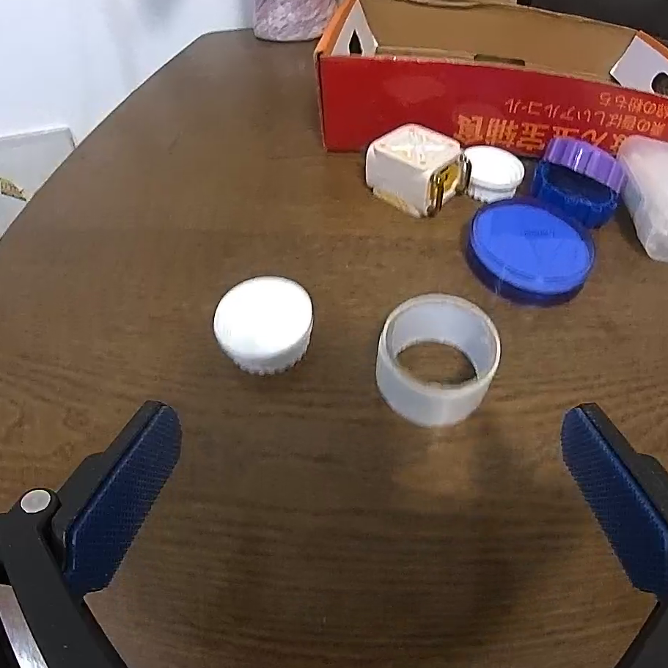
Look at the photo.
is the small white cap @ (264,315) over 10 cm wide
Options: Yes | No

No

Please report the distance between the lens and the big blue lid @ (533,256).
Options: 7 cm | 12 cm | 36 cm | 21 cm

21 cm

distance the big blue lid @ (533,256) and the small white cap @ (264,315)
Options: 4 cm | 2 cm | 7 cm | 13 cm

13 cm

